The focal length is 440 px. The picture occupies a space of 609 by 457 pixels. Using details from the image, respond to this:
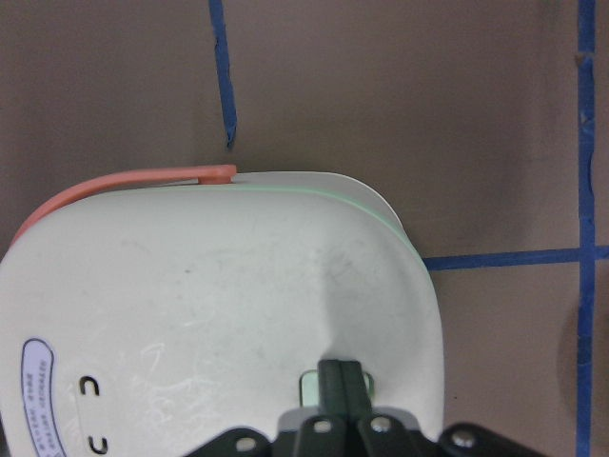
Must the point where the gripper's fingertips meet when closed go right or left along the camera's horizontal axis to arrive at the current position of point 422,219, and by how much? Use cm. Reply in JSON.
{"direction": "right", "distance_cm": 7.1}

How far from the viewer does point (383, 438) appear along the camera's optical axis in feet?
0.354

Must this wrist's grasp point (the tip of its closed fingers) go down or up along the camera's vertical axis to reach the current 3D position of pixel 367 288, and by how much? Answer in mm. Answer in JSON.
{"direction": "up", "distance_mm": 39}

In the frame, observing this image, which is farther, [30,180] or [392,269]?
[30,180]

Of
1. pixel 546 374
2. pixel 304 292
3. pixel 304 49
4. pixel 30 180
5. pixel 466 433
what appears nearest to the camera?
pixel 466 433

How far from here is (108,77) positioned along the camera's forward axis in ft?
1.092

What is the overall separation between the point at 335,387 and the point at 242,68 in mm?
252

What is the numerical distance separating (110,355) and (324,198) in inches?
3.84

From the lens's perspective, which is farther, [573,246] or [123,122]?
[123,122]

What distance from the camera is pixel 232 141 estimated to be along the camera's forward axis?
329mm

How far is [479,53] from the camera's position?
0.965ft

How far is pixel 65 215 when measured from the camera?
0.546 feet

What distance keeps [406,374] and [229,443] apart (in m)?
0.072

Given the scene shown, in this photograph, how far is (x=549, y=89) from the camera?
29.2 centimetres

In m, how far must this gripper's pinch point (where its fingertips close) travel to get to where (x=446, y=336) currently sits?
0.202

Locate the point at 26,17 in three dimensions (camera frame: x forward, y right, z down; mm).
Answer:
(333, -217, -159)

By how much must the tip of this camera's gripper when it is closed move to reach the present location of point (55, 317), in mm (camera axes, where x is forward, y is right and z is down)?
(3, -105, -26)

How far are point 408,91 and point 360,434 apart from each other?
0.249 metres

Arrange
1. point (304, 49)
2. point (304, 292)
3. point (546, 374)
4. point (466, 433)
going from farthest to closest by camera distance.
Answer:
1. point (546, 374)
2. point (304, 49)
3. point (304, 292)
4. point (466, 433)

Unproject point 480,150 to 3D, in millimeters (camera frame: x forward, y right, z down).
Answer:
(306, 118, -52)

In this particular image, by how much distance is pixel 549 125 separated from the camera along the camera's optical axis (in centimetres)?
29.7

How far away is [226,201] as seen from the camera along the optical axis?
16.1 centimetres

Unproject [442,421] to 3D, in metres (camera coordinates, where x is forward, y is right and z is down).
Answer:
(0.165, 0.050, 0.074)

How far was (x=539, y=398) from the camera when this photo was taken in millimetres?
336

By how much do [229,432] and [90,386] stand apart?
85mm

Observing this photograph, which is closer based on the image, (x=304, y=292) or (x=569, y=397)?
(x=304, y=292)

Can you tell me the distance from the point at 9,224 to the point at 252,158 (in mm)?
219
